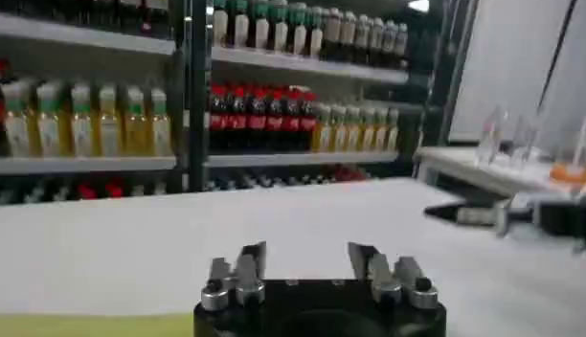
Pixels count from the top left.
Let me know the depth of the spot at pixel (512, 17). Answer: 2.67 metres
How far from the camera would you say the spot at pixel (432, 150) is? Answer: 1.37 metres
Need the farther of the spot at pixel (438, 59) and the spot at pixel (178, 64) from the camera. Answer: the spot at pixel (438, 59)
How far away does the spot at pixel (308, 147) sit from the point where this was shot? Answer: 1.31 metres
